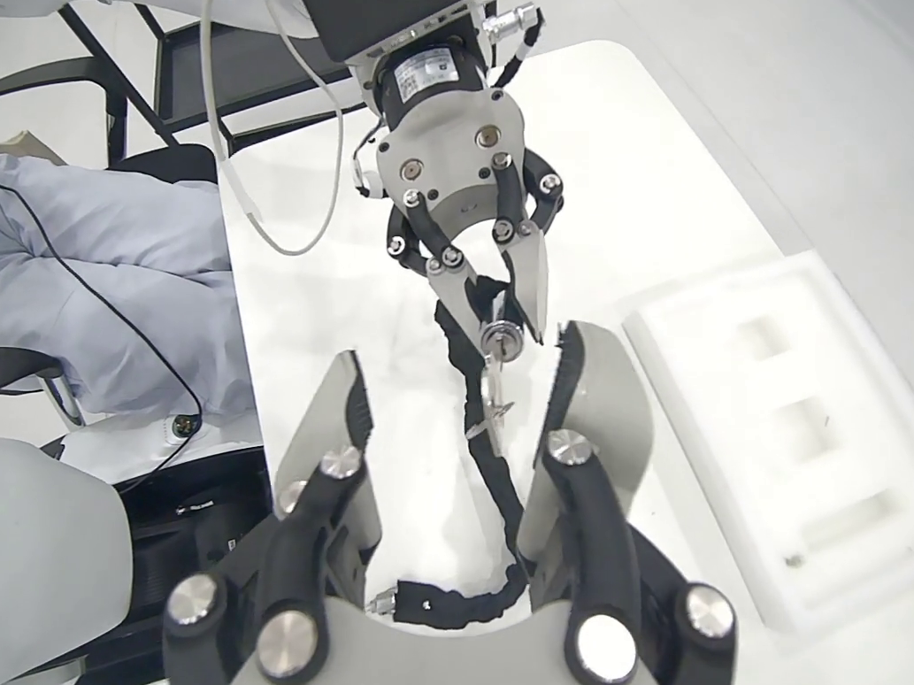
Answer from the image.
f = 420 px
Measure longest side of the white foam tray at x=832, y=487.
31.7 centimeters

In this picture, how far from the camera is the white foam tray at x=832, y=487?
35.6 centimeters

